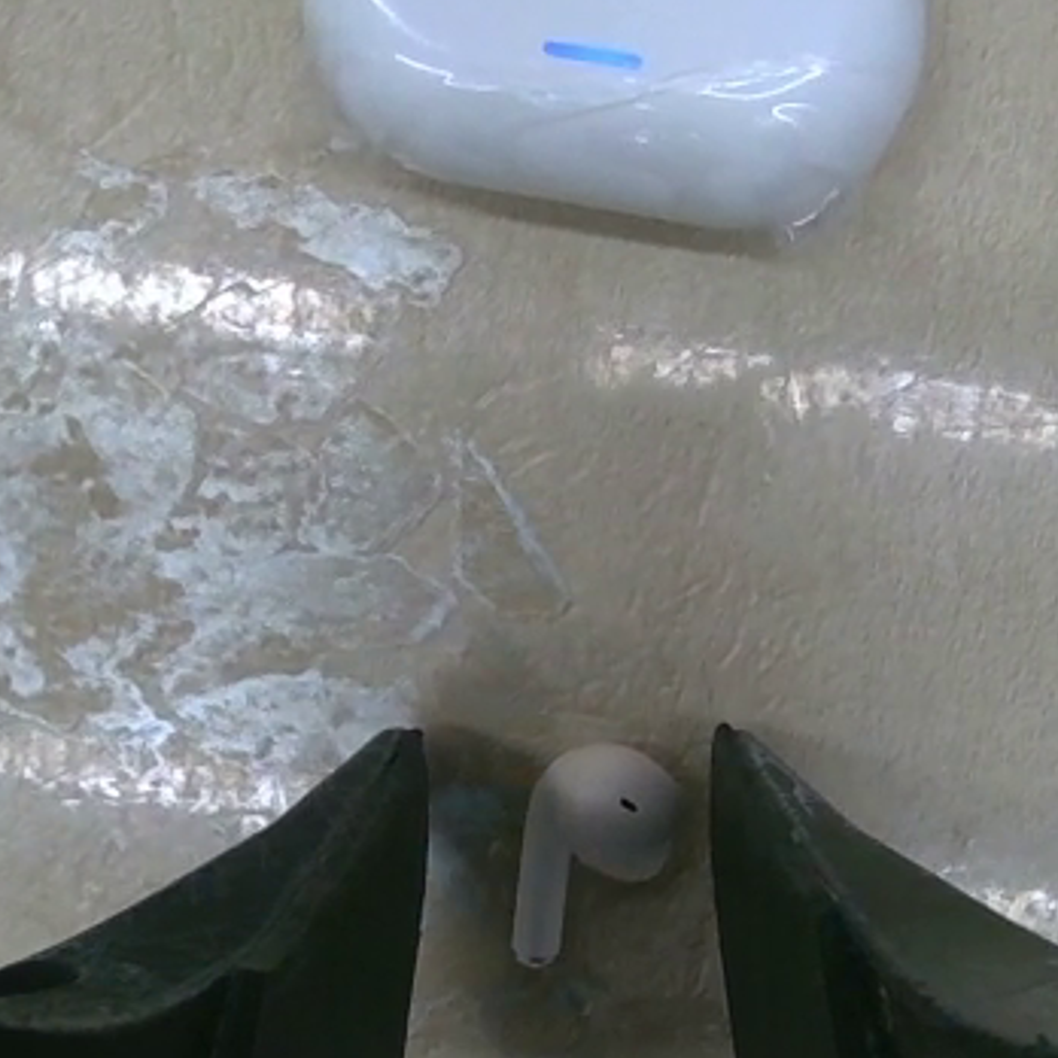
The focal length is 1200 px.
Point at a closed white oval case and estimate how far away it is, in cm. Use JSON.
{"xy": [618, 7], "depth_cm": 11.9}
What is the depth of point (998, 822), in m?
0.151
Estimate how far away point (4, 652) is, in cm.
15.7
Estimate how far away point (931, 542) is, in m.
0.147
